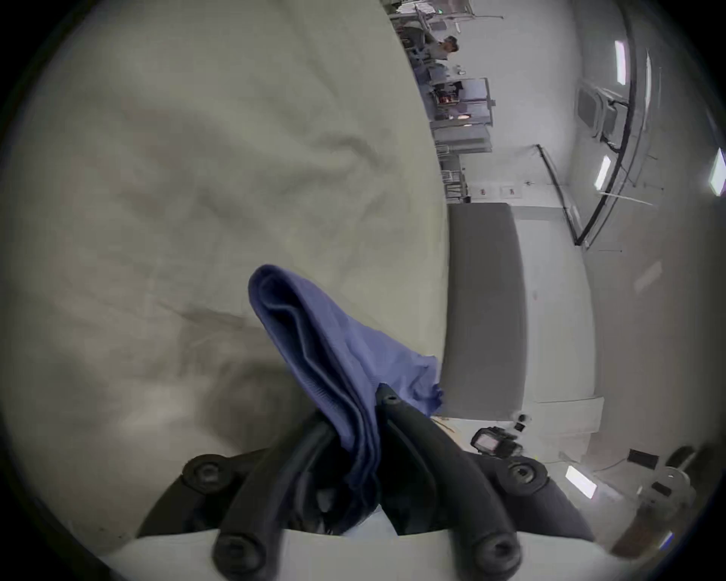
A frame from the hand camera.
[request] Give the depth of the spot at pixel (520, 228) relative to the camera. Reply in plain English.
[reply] Along the camera's viewing axis, the spot at pixel (520, 228) is 6.4 m out.
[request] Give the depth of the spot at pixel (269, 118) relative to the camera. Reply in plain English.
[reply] Along the camera's viewing axis, the spot at pixel (269, 118) is 0.1 m out.
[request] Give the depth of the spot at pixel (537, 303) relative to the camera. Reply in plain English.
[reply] Along the camera's viewing axis, the spot at pixel (537, 303) is 5.5 m out.
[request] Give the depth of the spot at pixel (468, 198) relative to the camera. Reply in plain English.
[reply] Along the camera's viewing axis, the spot at pixel (468, 198) is 4.7 m out.
